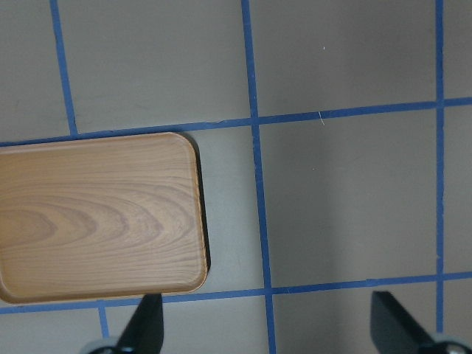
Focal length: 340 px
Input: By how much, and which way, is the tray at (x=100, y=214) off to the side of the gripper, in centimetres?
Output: It's 20.3 cm left.
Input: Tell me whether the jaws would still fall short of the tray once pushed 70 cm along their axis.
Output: no
